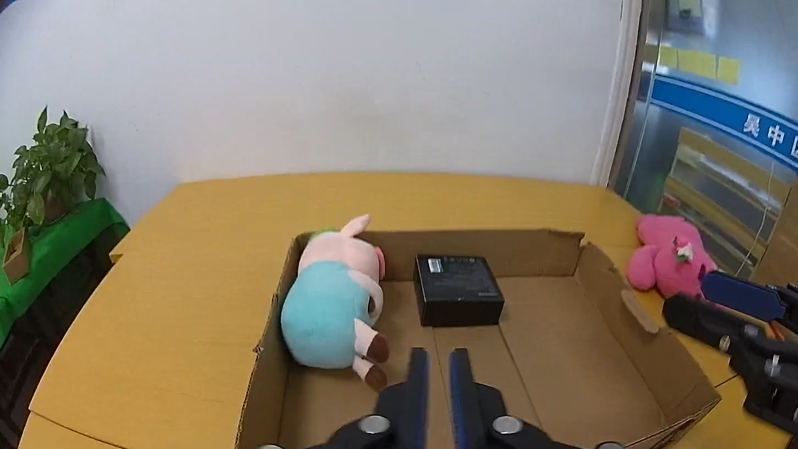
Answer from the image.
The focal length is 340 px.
Locate the open cardboard box and estimate the distance from the camera (millimetres). Return JSON. Answer: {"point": [634, 330], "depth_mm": 394}
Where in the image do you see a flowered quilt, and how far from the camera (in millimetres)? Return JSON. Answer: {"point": null, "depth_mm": null}
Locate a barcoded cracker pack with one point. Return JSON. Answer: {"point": null}
Locate a black product box and estimate the distance from the camera (millimetres). Return JSON. Answer: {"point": [458, 286], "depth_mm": 413}
Point to a pink plush, then give the depth in millimetres. Return JSON. Answer: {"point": [670, 261], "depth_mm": 498}
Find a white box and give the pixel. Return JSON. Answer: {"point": null}
